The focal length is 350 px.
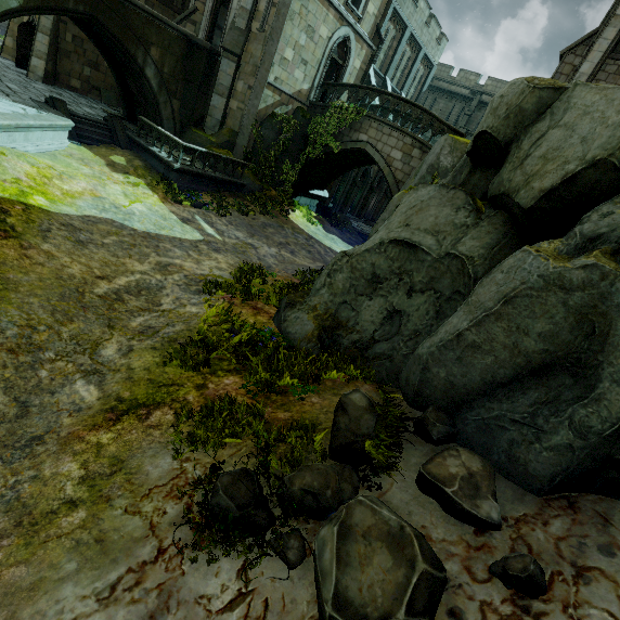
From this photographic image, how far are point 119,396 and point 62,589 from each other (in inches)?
111

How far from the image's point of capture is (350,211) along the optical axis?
3338 cm

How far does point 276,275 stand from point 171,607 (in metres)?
10.3

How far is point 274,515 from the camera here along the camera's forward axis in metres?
3.71

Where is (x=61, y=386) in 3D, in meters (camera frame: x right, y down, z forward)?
(-3.92, 1.20, 5.53)

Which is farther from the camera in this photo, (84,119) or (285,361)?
(84,119)

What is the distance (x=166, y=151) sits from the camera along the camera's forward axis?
16.3m

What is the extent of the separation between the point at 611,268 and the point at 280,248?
1277cm

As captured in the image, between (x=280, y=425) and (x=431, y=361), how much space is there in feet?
7.22

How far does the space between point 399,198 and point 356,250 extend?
6.44 metres

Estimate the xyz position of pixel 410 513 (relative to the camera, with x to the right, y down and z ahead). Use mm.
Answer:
(1046, 2116, 3595)

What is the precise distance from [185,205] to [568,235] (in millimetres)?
13535

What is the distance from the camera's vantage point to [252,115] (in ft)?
58.0

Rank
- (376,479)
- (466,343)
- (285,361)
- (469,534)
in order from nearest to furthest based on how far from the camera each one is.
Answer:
(469,534) → (376,479) → (466,343) → (285,361)

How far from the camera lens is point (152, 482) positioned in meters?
4.10

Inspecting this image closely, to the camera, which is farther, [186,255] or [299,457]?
[186,255]

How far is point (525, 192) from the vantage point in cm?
544

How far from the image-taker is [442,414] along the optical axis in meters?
4.55

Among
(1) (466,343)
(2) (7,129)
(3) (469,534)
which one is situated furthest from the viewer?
(2) (7,129)

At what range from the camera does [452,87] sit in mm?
34613

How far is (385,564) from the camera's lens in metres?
2.70

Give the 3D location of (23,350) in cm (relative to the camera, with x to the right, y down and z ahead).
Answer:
(-459, 65, 563)

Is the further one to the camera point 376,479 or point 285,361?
point 285,361
